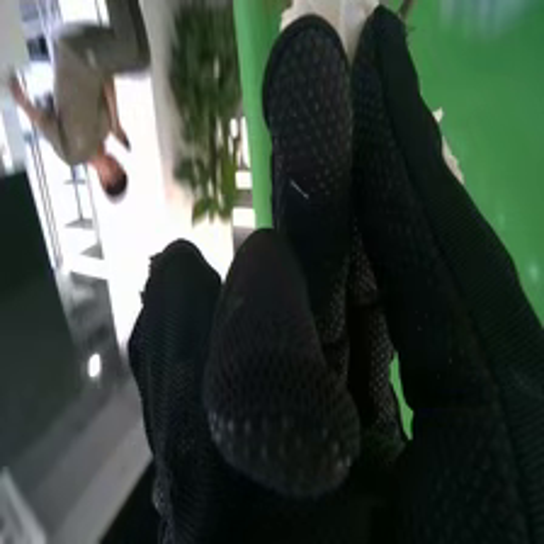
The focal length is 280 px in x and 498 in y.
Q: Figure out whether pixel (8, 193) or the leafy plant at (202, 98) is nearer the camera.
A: Pixel (8, 193).
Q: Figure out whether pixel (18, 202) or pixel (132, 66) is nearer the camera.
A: Pixel (18, 202).
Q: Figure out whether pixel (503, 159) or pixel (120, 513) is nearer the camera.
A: Pixel (503, 159).
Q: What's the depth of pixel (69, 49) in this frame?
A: 6.3 feet.
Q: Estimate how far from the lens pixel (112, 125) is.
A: 7.1 feet.
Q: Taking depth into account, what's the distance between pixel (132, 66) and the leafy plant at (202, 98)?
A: 2.2 feet.
